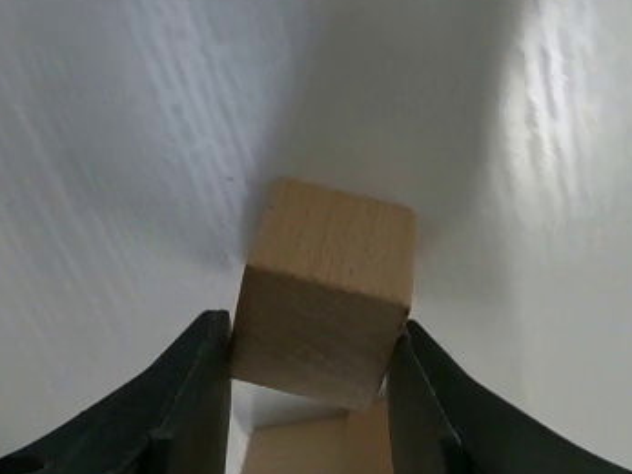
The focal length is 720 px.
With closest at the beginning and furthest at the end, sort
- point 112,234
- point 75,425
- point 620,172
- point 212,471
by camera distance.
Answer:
point 75,425, point 212,471, point 620,172, point 112,234

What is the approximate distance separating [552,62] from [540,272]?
0.152ft

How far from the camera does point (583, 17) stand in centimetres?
11.9

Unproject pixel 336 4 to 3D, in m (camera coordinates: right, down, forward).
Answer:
(0.003, -0.040, 0.123)

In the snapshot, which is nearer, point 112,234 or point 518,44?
point 518,44

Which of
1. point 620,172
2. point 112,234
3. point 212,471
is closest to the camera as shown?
point 212,471

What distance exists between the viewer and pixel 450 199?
0.143m

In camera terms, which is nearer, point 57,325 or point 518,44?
point 518,44

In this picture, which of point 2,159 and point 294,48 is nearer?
point 294,48

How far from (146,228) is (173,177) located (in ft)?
0.051

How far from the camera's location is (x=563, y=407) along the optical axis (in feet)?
0.567

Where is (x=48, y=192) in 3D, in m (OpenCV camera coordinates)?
(-0.057, -0.010, 0.153)

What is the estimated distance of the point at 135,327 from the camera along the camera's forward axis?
0.571 feet

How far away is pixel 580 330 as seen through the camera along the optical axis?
159 mm

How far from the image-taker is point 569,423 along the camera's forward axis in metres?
0.176

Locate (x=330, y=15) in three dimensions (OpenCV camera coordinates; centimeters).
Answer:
(0.3, -3.8, 12.4)

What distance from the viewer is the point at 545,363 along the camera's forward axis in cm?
16.5

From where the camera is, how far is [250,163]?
0.143m

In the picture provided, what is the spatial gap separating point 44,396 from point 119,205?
2.80 inches

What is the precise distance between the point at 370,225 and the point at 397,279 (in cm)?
1.4

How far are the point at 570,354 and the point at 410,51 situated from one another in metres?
0.081

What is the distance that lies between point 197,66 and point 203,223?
36 mm

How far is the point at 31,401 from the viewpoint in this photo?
0.195m
